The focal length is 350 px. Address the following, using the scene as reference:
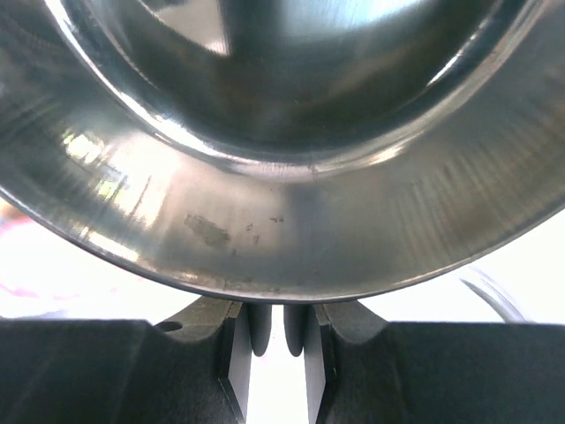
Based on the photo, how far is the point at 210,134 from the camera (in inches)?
3.22

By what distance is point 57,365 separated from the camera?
0.031 m

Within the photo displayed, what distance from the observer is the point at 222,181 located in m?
0.079

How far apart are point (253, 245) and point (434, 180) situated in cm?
4.3

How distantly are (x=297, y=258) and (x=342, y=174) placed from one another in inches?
0.93

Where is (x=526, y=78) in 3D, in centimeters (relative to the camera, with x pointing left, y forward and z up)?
(-5.3, 7.5, 3.0)

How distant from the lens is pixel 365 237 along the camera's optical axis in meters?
0.073

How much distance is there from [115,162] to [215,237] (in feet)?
0.087

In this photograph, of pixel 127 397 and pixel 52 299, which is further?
pixel 52 299

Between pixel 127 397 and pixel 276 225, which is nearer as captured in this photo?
pixel 127 397

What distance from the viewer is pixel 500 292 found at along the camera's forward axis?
0.301 metres

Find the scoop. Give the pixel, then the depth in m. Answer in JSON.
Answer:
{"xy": [291, 177], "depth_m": 0.082}

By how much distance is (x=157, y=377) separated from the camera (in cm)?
3.5

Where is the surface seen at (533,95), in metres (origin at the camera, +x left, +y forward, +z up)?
(-0.054, 0.074, 0.026)

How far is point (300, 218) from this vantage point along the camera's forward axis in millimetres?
76

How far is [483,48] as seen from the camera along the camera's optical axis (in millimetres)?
78

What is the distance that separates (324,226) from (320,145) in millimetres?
21

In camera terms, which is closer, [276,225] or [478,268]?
[276,225]
